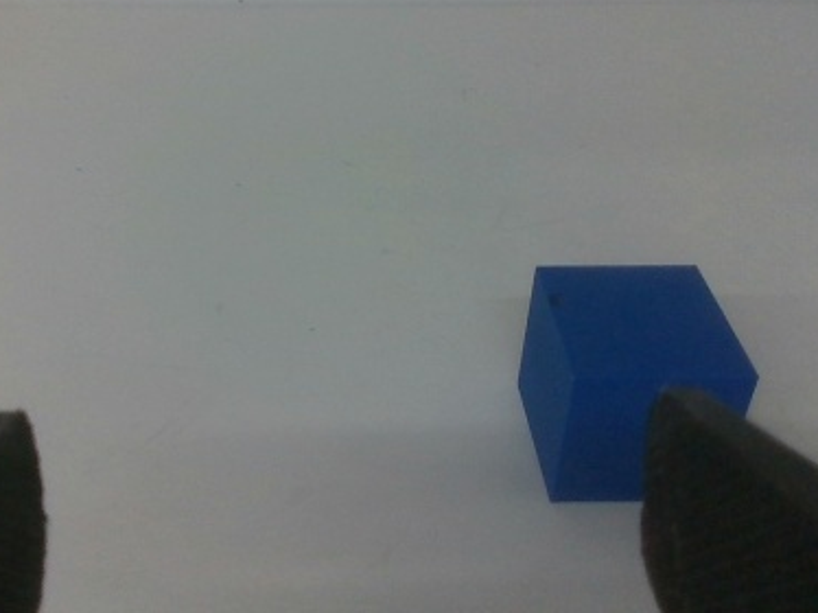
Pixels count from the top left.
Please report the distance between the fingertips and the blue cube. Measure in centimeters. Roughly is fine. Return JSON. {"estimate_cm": 17}
